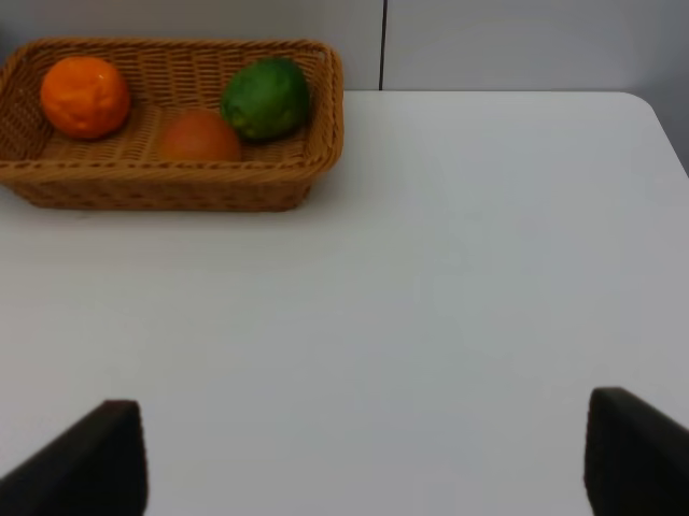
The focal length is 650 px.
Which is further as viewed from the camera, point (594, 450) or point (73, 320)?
point (73, 320)

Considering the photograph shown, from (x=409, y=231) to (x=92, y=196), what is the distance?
26.9cm

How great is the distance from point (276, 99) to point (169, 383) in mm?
278

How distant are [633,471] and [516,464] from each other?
0.319 meters

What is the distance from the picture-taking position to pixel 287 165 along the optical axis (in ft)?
1.706

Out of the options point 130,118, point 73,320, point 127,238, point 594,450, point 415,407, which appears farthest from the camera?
point 130,118

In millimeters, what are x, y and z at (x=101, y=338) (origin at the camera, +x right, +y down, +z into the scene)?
(-175, 55, 477)

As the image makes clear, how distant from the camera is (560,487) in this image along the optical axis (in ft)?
1.304

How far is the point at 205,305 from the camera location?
0.499 metres

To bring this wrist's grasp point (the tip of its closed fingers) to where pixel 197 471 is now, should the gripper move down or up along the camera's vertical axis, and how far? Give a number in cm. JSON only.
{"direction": "down", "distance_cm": 9.9}

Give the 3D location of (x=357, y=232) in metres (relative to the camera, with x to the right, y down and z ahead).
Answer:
(0.014, -0.026, 0.560)

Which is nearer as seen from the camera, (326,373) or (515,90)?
(326,373)

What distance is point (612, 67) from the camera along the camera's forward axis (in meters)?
0.706

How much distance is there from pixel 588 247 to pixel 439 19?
284 mm

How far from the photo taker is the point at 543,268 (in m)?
0.531

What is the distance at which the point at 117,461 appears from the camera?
114mm

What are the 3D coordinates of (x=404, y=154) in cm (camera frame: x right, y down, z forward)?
(6.2, -10.8, 64.3)

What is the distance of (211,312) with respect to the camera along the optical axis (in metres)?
0.495

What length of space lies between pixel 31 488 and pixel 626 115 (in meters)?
0.722

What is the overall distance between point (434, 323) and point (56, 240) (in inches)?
12.70

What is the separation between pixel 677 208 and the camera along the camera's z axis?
1.924 feet

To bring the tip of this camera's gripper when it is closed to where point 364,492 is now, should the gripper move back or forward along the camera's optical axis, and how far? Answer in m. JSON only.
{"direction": "forward", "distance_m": 0.275}

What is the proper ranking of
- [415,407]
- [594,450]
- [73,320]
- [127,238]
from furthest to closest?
1. [127,238]
2. [73,320]
3. [415,407]
4. [594,450]

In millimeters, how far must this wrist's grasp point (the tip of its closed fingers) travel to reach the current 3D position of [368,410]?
323

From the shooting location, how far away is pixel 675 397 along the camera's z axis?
443 mm

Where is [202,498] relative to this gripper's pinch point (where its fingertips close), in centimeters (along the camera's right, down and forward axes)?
(-8.8, 11.1, 27.2)

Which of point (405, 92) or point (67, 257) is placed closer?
point (67, 257)
